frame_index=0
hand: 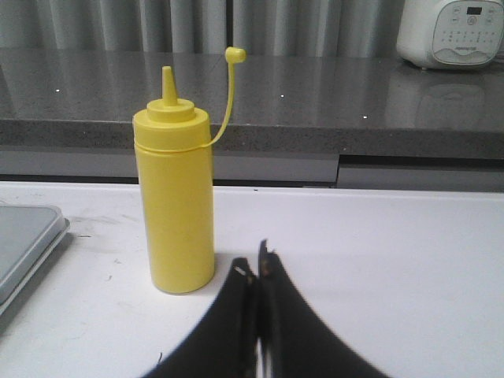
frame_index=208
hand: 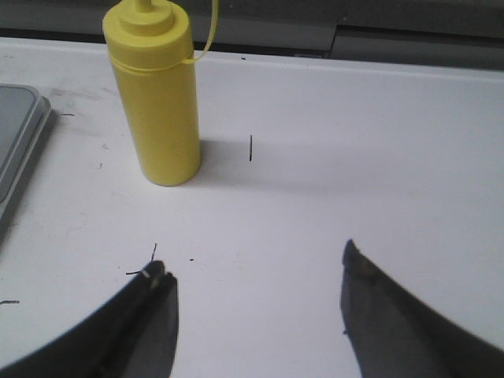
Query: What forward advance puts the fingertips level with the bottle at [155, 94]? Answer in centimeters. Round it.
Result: 20
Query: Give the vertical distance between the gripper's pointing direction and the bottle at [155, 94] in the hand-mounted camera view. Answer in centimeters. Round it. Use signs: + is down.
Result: -3
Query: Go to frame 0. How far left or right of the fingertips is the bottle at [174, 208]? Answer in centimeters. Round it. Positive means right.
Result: -7
